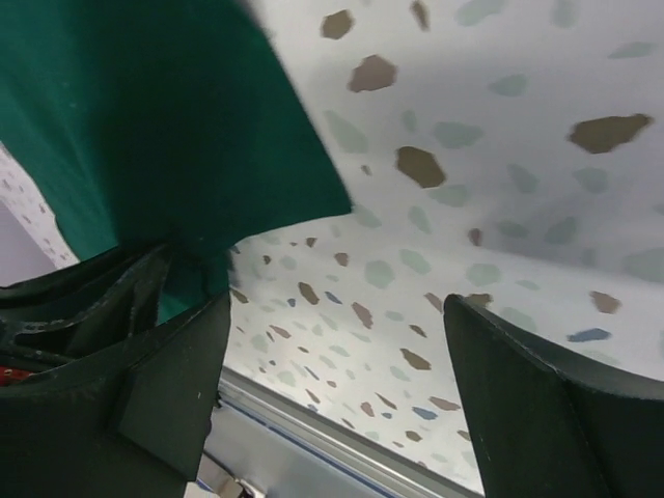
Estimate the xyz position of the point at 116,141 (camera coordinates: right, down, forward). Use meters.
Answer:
(-0.108, -0.055, 0.194)

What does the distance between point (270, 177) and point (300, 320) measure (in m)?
0.120

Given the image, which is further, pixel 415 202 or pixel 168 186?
pixel 168 186

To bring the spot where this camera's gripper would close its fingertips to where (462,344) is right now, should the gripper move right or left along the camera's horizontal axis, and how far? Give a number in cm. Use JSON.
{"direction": "right", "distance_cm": 4.1}

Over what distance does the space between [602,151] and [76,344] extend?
0.684 ft

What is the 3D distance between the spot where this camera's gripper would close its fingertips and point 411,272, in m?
0.060

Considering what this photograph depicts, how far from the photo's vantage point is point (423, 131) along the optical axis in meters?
0.147

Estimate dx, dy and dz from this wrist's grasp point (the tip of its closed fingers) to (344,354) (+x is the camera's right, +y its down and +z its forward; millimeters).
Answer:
(5, 51, 137)

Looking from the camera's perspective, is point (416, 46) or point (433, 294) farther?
point (433, 294)

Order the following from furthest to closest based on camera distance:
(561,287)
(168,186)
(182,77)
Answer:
(168,186)
(182,77)
(561,287)

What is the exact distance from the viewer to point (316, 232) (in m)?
0.219

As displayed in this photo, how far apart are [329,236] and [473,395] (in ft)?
0.383

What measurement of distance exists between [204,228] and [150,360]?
0.546ft

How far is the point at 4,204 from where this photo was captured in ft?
1.998

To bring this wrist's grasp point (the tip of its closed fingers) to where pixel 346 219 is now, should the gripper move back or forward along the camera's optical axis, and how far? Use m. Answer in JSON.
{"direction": "forward", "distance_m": 0.050}

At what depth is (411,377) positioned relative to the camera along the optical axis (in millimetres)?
256

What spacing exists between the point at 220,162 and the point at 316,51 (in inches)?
3.29

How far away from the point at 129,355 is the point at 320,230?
0.137 m

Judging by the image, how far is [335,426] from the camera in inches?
15.37

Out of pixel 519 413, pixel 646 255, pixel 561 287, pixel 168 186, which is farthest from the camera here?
pixel 168 186

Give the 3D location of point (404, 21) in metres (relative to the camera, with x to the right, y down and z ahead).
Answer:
(0.020, -0.074, 0.128)

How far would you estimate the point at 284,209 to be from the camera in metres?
0.219

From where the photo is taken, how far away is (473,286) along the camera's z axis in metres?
0.180

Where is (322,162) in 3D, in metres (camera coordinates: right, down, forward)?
(-0.008, -0.042, 0.184)

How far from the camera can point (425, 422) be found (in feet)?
0.925

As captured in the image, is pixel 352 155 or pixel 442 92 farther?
pixel 352 155

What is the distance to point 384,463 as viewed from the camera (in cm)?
37.2
